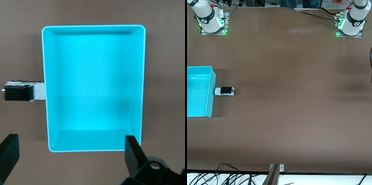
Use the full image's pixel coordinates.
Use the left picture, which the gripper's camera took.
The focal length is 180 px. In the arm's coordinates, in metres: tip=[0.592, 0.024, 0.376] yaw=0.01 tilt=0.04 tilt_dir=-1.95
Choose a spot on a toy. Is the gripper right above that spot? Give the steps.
Toy: at (23, 91)
Where the gripper would land: (82, 75)
Gap right in the image ~ -0.151 m
Gap up in the image ~ -0.031 m
Image right, in the arm's axes = (cos(yaw), sin(yaw)) = (cos(0.01), sin(0.01)) = (1.000, 0.010)
Image up, in the arm's axes = (-sin(yaw), cos(yaw)) = (-0.010, 1.000)
Move = gap right * image right + gap up * image up = -0.151 * (1.000, 0.010) + (-0.031) * (-0.010, 1.000) = (-0.151, -0.033) m
Target = tip + move = (0.592, 0.024) + (-0.151, -0.033) = (0.441, -0.009) m
Length of the move = sqrt((-0.151)**2 + (-0.033)**2) = 0.155 m
Lined up (within 0.02 m)? 0.155 >= 0.02, so no
